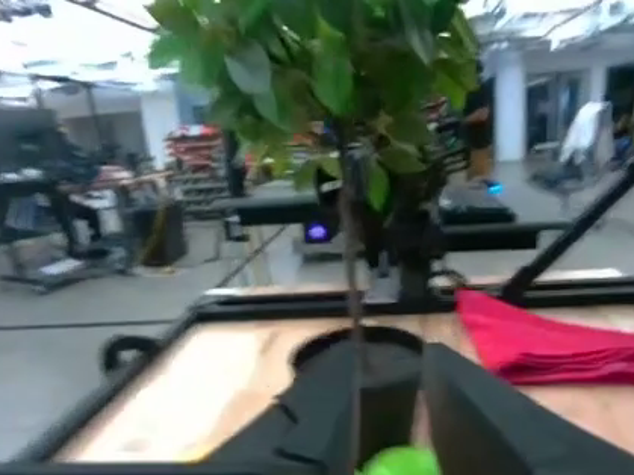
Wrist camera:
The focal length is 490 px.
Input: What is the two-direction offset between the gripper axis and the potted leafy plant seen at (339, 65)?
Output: 1.5 cm left, 7.6 cm up
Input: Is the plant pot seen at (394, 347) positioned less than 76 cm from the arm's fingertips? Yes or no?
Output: Yes
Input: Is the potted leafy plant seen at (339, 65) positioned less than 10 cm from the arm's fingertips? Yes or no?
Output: No
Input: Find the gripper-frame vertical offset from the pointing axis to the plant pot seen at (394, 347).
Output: 17.7 cm down
